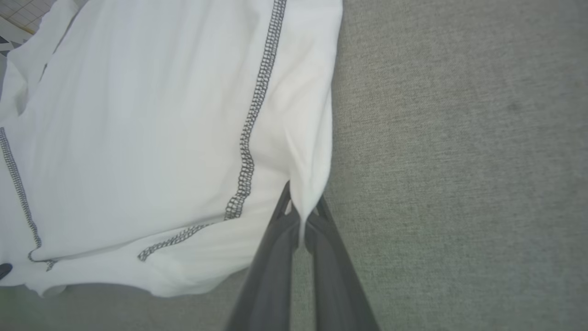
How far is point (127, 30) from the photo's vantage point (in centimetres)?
20.1

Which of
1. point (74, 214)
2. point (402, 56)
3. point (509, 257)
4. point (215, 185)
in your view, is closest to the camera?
point (509, 257)

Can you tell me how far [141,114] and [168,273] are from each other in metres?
0.126

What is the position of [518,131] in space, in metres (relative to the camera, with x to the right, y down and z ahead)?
(0.112, -0.017, 0.110)

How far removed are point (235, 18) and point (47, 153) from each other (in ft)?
0.719

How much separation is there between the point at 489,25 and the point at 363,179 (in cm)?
11.3

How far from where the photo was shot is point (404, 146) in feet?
0.406

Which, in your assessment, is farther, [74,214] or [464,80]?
[74,214]

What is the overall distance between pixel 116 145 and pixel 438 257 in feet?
0.780

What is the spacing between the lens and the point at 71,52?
0.730 ft

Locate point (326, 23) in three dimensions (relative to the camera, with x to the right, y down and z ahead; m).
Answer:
(0.020, -0.090, 0.141)

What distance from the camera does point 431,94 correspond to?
0.123m

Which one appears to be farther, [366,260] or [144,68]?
[144,68]

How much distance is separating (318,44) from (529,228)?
0.482 feet

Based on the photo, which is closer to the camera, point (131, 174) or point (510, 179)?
point (510, 179)

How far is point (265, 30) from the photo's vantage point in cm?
15.1

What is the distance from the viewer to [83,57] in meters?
0.213

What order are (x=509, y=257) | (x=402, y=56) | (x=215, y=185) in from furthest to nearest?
(x=215, y=185), (x=402, y=56), (x=509, y=257)

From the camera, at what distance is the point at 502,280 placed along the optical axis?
10.6cm

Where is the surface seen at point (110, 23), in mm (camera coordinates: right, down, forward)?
(-179, -139, 209)

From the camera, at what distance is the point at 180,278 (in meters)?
0.138

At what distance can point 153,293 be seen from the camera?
14.8 cm
